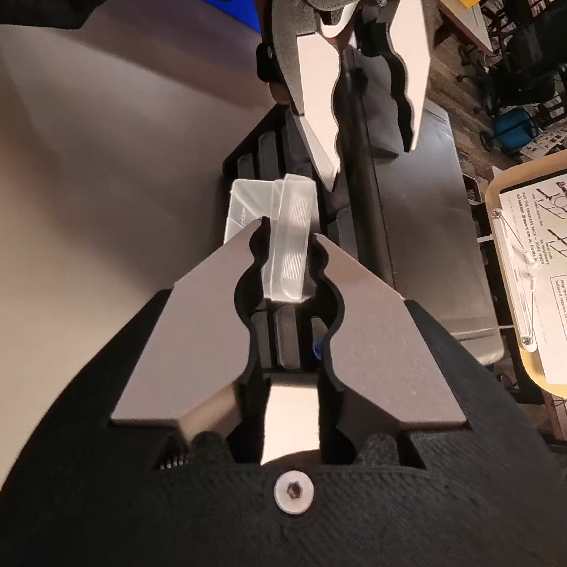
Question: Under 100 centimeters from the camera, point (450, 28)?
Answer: No.

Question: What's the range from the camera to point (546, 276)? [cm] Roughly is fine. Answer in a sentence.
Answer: Looking through the camera, point (546, 276) is about 46 centimeters away.

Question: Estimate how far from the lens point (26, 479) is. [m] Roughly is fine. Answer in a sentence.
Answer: Point (26, 479) has a depth from the camera of 0.06 meters.

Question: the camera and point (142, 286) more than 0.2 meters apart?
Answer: Yes.

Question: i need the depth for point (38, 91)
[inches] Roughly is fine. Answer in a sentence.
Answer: The camera sees point (38, 91) at a depth of 12 inches.

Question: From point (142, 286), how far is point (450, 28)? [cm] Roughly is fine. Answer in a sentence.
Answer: From point (142, 286) to point (450, 28) it is 268 centimeters.

